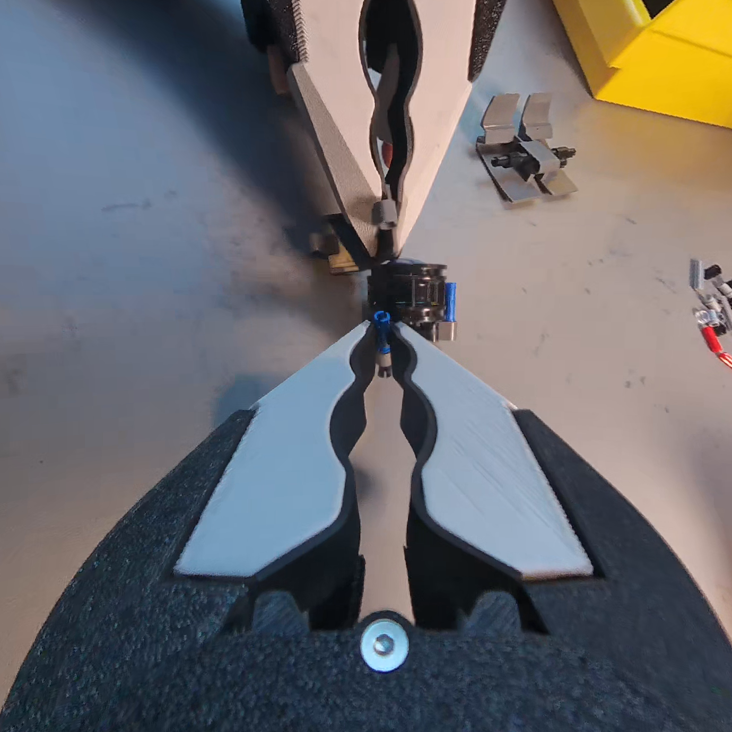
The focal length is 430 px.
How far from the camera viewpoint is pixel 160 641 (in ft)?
0.187

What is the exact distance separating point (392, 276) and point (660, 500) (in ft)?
0.551

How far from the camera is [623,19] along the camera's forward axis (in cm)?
24.7

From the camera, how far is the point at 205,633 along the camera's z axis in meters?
0.057

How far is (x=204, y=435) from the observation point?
5.72 inches

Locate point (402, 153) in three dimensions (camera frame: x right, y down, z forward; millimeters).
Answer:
(13, -74, 148)

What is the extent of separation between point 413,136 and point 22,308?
0.451 feet

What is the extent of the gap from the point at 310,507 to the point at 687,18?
335 mm

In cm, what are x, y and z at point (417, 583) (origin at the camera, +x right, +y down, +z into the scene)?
(1.9, 7.6, 14.9)

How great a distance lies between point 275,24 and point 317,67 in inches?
0.60

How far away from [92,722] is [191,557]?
0.072ft

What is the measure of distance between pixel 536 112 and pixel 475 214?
0.080 metres

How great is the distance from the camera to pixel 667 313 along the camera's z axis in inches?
9.52

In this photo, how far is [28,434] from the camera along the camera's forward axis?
0.131 meters

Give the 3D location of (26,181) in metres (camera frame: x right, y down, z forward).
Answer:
(-0.116, -0.064, 0.155)

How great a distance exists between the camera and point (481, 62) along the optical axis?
0.470ft

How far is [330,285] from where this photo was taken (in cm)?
17.9

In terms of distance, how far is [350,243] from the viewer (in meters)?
0.164
